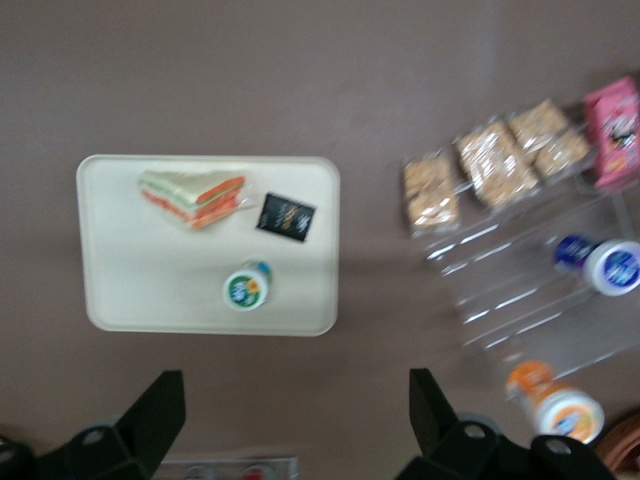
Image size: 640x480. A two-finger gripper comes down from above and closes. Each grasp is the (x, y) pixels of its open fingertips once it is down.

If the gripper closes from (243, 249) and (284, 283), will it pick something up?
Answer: No

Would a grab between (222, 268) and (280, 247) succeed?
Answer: No

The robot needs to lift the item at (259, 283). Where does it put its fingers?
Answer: [[227, 269], [270, 302]]

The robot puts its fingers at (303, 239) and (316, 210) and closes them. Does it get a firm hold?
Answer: No

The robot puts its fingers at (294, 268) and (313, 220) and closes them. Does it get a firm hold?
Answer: No

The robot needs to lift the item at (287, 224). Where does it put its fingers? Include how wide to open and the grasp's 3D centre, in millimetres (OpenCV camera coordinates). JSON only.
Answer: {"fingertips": [[280, 240], [294, 192]], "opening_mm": 74, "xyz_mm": [-54, -35, 561]}

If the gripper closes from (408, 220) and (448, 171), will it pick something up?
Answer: No

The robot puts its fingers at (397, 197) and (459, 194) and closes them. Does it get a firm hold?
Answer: Yes

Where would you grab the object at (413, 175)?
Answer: [[397, 198], [457, 189]]

